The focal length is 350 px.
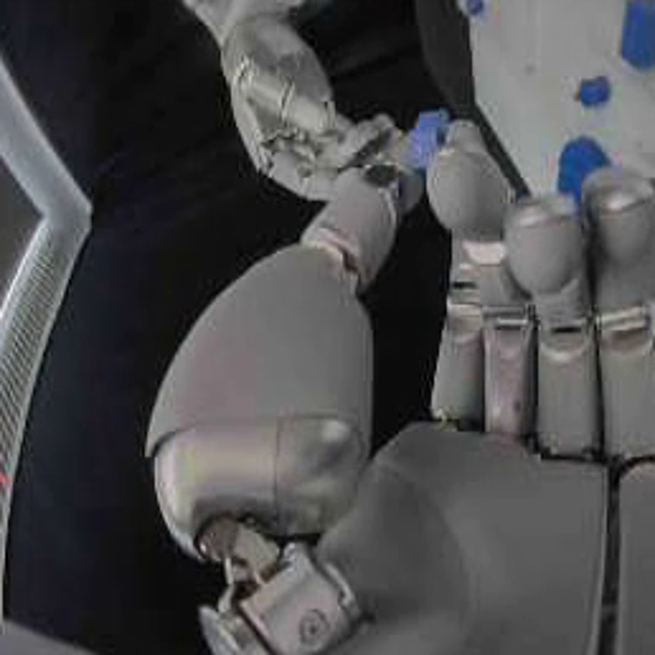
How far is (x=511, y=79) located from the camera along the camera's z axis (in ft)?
0.79

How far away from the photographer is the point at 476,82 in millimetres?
339

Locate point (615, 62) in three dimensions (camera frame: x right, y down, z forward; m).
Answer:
(0.142, -0.103, 0.104)

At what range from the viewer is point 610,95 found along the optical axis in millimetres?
118

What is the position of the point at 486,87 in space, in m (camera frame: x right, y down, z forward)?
(0.174, -0.217, 0.312)

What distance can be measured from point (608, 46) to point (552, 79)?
0.08 meters

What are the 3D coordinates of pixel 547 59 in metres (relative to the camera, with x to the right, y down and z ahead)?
(0.148, -0.147, 0.168)

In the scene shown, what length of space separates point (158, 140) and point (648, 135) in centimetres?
138.2

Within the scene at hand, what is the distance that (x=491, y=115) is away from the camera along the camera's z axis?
0.33m

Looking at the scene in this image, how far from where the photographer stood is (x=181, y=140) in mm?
1133

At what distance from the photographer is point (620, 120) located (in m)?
0.12

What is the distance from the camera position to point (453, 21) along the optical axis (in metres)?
0.35

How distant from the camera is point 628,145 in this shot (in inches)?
4.65

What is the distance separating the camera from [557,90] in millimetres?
170
